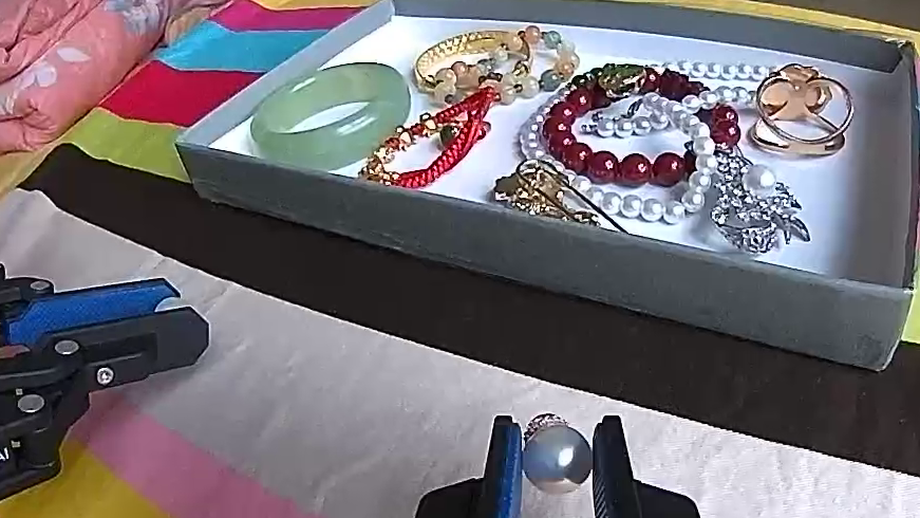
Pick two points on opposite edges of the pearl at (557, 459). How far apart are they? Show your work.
True size ≈ 1.4 cm
Endpoints: (545, 493), (569, 426)
Size in pixels = sqrt((569 - 545)^2 + (493 - 426)^2) = 71 px
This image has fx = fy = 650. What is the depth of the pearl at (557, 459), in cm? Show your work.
Depth = focal length * true size / size in pixels = 650 * 1.4 / 71 = 12.8 cm
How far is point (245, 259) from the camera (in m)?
0.232
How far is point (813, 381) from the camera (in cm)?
16.4
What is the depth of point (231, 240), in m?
0.242
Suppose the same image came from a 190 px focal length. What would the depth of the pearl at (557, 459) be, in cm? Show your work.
Depth = focal length * true size / size in pixels = 190 * 1.4 / 71 = 3.7 cm
